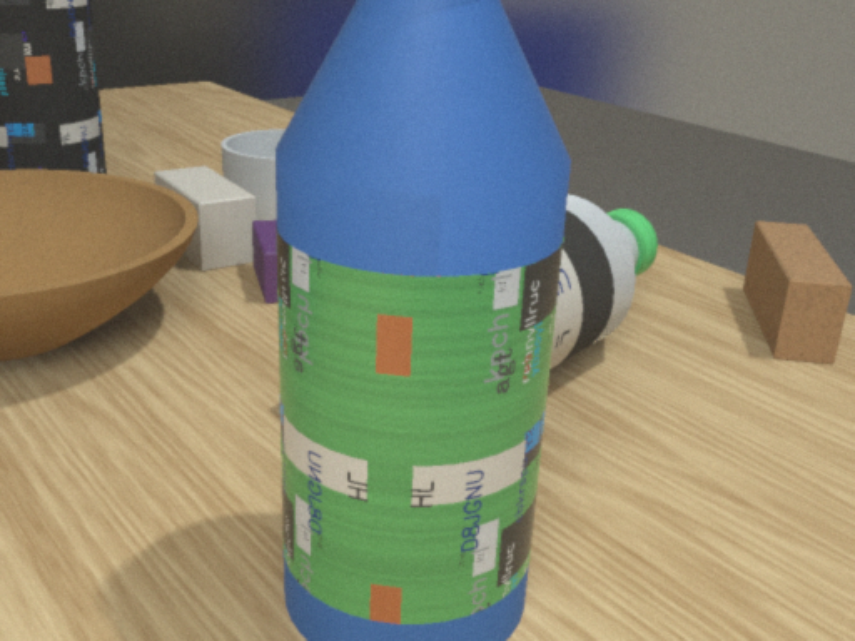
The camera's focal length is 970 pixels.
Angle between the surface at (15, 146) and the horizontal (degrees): 90 deg
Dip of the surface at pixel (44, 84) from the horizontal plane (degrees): 90 deg
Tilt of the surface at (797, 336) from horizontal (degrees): 90 deg
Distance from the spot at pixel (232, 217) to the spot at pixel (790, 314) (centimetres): 24.7 centimeters
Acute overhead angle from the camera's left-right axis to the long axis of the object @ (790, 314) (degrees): 82 deg
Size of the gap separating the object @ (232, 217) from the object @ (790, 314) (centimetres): 23.1 centimeters
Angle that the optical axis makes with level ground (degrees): 24 deg
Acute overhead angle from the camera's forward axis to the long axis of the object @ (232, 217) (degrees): 35 deg
